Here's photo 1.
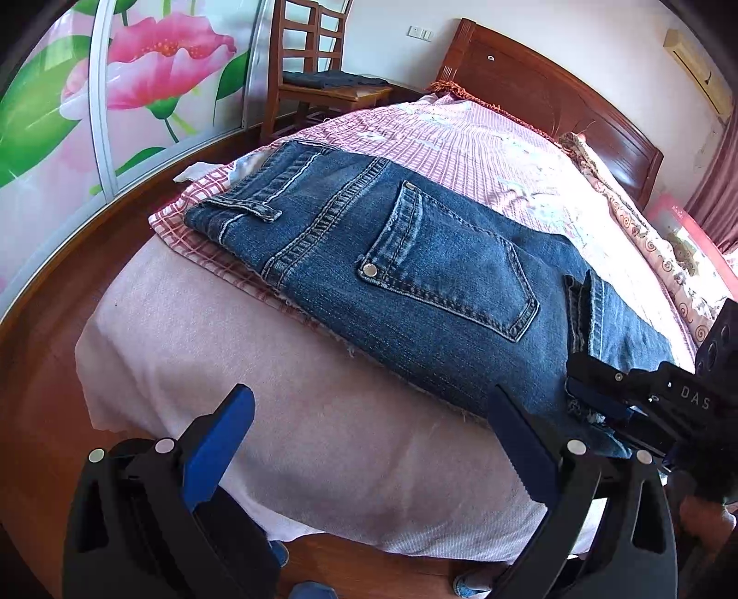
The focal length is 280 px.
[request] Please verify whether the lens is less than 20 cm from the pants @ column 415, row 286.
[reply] yes
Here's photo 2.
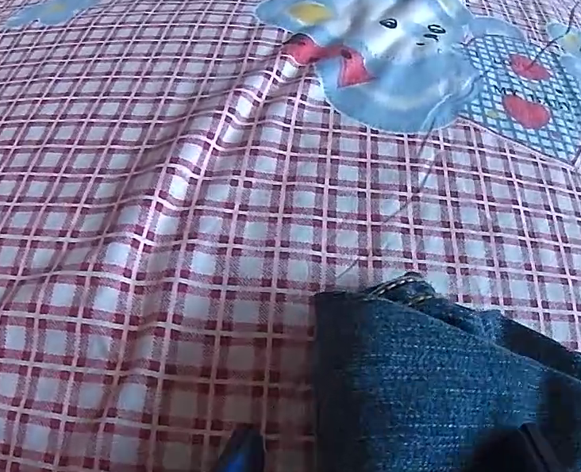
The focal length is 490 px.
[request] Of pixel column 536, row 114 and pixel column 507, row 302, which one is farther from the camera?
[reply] pixel column 536, row 114
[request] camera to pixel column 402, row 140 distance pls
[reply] 19.7 cm
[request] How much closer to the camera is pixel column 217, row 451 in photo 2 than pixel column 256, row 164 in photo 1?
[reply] 9.6 cm
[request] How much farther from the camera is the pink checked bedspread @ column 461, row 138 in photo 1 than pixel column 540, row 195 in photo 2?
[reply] 36.4 cm
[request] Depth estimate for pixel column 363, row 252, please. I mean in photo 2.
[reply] 16.4 cm
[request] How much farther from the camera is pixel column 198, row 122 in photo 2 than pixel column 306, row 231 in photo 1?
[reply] 3.3 cm
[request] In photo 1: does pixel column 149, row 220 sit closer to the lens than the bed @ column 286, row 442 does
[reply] no
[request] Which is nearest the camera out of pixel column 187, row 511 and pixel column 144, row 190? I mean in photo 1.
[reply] pixel column 187, row 511
